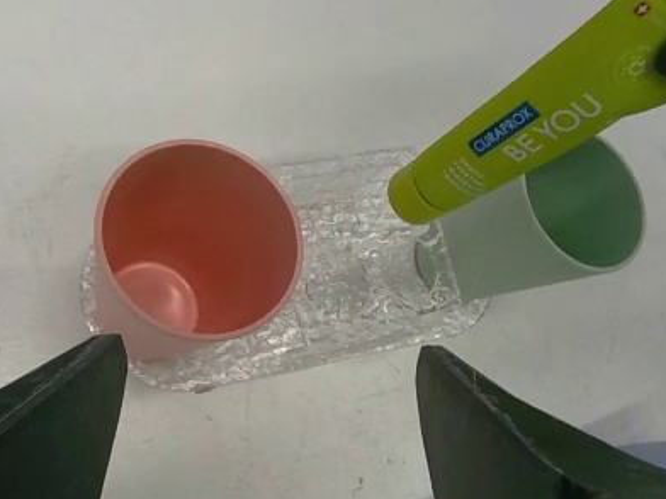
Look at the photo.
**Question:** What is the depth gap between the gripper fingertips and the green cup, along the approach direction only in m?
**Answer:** about 0.214 m

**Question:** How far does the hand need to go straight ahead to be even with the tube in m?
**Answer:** about 0.107 m

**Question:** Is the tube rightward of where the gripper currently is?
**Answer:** yes

